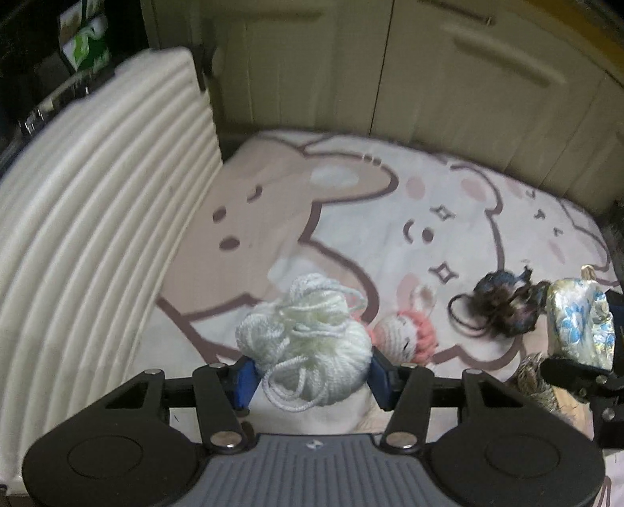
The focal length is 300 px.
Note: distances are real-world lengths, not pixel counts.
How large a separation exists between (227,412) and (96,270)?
0.226 meters

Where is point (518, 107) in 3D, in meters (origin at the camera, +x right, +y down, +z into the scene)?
(0.290, -0.218, 0.307)

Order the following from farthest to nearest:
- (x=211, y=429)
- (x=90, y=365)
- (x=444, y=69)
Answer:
(x=444, y=69) > (x=90, y=365) > (x=211, y=429)

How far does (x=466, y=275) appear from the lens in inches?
11.98

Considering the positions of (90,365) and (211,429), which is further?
(90,365)

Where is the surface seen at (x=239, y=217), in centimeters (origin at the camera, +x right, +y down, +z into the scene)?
(-8.5, -4.3, 34.0)

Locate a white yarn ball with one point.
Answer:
(304, 344)

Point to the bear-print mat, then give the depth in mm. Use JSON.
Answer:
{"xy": [354, 215], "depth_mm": 345}

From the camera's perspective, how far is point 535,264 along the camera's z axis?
0.321 metres

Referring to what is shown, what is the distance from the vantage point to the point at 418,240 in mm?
329

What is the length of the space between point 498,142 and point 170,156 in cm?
45.0

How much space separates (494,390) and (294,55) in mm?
438

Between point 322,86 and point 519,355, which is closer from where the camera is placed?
point 519,355

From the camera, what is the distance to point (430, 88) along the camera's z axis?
1.112ft

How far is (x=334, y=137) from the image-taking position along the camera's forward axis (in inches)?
17.24

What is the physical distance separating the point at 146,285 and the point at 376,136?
1.265ft

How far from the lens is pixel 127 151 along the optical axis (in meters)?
0.227

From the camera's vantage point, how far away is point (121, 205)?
232 mm

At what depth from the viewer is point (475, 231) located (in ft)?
1.126
